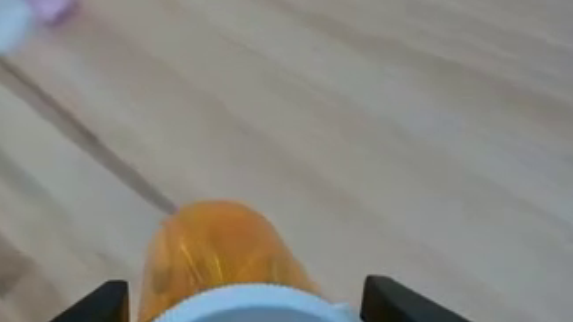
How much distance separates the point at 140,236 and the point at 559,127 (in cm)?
27.9

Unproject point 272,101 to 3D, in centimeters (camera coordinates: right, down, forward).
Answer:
(-0.7, -2.4, 23.6)

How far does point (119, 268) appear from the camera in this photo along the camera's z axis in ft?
1.274

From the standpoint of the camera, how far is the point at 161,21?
0.271m

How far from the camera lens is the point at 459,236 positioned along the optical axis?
0.646ft

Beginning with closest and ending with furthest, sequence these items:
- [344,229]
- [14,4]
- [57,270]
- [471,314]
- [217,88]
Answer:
[471,314], [344,229], [217,88], [14,4], [57,270]

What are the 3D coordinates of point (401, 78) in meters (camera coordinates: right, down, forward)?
(0.041, -0.030, 0.226)

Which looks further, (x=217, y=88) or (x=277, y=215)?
(x=217, y=88)

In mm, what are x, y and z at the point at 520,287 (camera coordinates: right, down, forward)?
(70, 39, 186)

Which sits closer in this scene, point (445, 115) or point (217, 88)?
point (445, 115)

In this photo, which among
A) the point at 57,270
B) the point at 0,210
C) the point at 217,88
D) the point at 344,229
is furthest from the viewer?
the point at 0,210

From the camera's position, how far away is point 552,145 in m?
0.202

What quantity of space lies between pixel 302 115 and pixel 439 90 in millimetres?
50

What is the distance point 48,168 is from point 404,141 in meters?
0.328

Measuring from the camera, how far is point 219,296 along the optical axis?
8.1 centimetres

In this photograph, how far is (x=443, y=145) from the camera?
8.31 inches

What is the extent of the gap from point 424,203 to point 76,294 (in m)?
0.282

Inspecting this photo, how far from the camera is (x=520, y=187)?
0.652 feet

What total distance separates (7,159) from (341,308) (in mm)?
446

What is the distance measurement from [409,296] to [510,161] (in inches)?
4.66

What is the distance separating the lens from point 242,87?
24.3 cm

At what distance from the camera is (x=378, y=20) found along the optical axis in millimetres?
239

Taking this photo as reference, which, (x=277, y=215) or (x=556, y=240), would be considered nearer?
(x=556, y=240)
